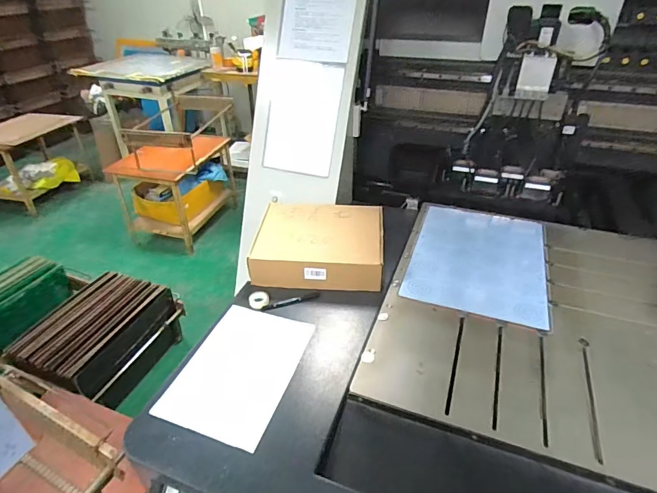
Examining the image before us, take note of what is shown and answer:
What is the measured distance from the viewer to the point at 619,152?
1.29 meters

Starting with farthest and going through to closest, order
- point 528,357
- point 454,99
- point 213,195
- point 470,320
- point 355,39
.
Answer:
1. point 213,195
2. point 454,99
3. point 355,39
4. point 470,320
5. point 528,357

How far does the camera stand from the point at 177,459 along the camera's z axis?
2.235 feet

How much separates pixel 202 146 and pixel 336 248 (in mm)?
1695

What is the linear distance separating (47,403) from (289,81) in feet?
3.48

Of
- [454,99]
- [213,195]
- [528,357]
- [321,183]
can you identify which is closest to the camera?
[528,357]

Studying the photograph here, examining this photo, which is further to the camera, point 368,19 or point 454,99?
point 454,99

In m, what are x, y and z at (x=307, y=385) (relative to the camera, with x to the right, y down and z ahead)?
(-0.039, 0.263, 0.778)

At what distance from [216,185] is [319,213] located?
1.70m

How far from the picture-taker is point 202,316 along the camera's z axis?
6.544ft

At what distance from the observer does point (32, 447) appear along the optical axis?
38.29 inches

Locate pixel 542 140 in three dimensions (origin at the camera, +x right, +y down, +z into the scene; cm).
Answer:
(62.3, -30.8, 121.2)

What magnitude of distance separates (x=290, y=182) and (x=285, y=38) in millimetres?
410

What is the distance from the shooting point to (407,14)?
202.0 cm

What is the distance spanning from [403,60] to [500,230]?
0.65 m

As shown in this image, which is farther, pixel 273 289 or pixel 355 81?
pixel 355 81

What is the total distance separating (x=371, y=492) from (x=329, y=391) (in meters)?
0.17

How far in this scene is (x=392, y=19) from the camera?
2062 millimetres

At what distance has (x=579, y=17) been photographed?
113.7cm

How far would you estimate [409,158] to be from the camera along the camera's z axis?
1.77 meters

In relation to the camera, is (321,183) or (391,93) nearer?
(321,183)

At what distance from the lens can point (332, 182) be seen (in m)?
1.19

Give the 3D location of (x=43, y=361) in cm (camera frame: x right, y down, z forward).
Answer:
(-101.3, 41.0, 144.9)
